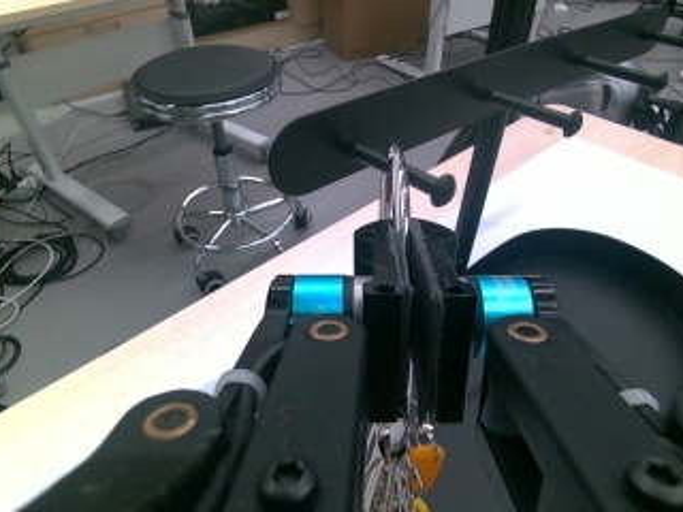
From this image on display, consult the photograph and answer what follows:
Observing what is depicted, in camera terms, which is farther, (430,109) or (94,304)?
(94,304)

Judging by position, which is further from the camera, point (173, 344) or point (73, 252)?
point (73, 252)

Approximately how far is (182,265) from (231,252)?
13.8 centimetres

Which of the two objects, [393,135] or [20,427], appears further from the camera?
[20,427]

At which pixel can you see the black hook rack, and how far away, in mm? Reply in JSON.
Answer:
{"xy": [462, 101], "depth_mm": 168}

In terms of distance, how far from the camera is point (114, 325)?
45.56 inches

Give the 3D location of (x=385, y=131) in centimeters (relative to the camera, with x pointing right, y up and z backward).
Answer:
(1.4, 4.1, -15.1)

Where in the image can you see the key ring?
(395, 186)

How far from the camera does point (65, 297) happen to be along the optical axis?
1.23 m

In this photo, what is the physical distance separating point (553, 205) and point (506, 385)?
1.320 feet

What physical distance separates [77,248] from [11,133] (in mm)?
888

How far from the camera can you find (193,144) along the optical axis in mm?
1811

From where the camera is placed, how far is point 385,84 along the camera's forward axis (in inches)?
86.94

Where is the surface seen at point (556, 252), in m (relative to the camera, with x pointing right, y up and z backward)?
(0.171, 0.003, -0.361)

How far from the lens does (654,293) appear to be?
32.9cm

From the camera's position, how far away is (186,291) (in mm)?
1235

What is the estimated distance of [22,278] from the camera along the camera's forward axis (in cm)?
127.6

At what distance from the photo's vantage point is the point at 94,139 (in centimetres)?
184.9

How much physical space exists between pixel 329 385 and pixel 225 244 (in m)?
1.31
